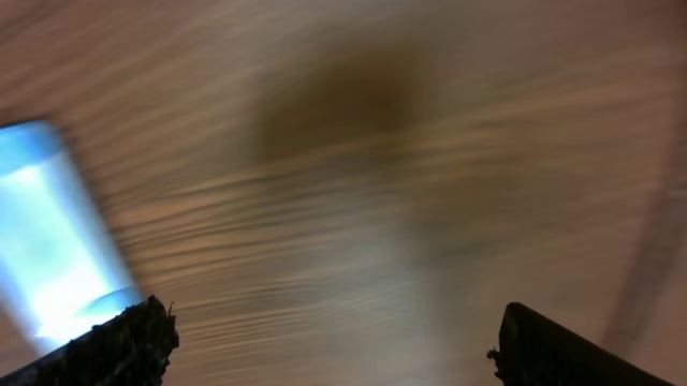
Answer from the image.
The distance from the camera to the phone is 20.2 centimeters.
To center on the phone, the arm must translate left.
